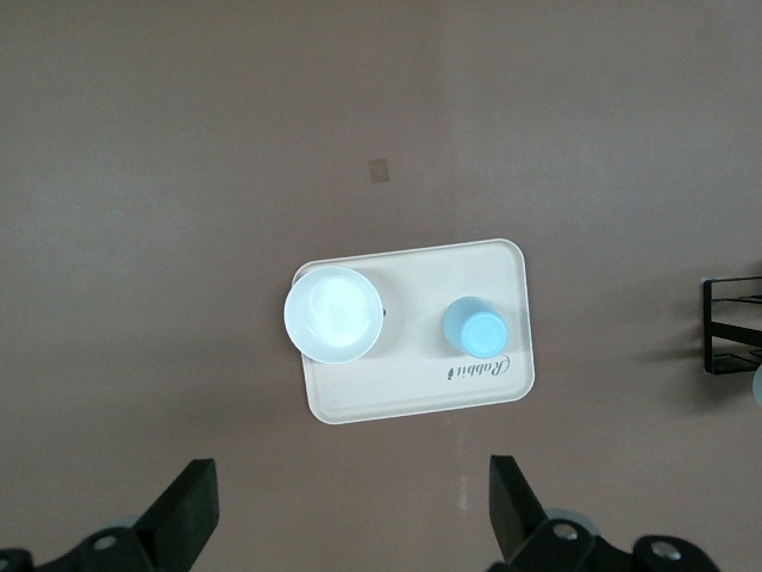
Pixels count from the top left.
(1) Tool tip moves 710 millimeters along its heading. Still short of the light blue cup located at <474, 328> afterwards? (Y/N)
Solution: N
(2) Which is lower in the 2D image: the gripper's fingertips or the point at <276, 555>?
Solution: the point at <276, 555>
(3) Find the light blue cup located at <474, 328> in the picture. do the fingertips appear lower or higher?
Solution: lower
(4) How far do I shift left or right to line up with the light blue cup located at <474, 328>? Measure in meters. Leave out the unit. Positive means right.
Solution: 0.113
